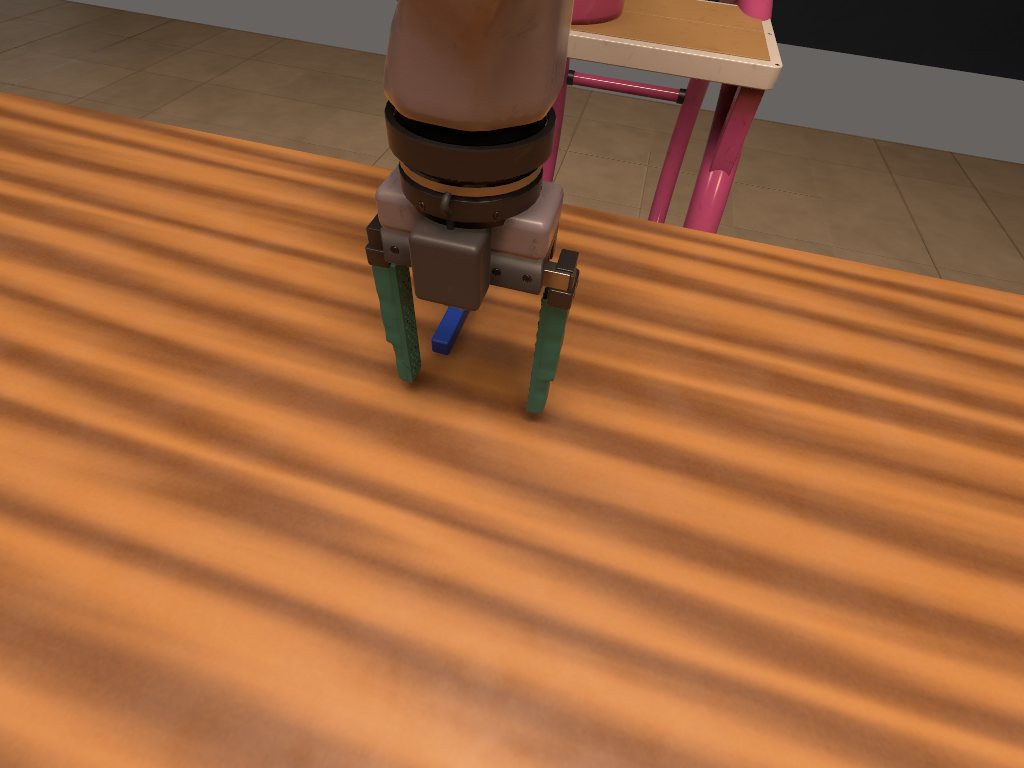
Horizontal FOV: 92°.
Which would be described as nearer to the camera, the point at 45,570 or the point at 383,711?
the point at 383,711

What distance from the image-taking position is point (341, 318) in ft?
1.29

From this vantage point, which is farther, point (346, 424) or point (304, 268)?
point (304, 268)

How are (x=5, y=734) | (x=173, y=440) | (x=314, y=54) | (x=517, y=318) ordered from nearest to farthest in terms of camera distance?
(x=5, y=734) → (x=173, y=440) → (x=517, y=318) → (x=314, y=54)

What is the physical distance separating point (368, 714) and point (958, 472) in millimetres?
401

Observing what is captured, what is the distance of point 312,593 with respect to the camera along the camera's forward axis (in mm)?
262

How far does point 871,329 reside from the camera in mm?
428

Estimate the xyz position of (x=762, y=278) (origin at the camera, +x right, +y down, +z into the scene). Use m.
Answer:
(0.236, -0.100, 0.464)

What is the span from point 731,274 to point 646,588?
1.043ft

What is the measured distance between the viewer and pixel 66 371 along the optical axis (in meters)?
0.34

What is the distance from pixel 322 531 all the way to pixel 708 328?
0.33 m

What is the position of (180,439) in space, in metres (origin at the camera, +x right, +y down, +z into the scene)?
(-0.213, 0.036, 0.316)

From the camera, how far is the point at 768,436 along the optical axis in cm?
34.7

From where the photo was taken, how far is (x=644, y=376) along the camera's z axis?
376mm

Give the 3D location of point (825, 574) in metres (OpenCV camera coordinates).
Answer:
(0.183, 0.111, 0.287)

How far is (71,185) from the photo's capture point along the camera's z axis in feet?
1.60

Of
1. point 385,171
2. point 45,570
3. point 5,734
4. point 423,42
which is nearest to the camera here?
point 423,42

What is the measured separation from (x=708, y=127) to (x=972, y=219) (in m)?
1.36

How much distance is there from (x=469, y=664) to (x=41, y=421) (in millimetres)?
314

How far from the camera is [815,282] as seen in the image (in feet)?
1.53

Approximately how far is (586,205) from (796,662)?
2.19 metres

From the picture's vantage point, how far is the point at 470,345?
38.5cm

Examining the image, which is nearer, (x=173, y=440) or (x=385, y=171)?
(x=173, y=440)
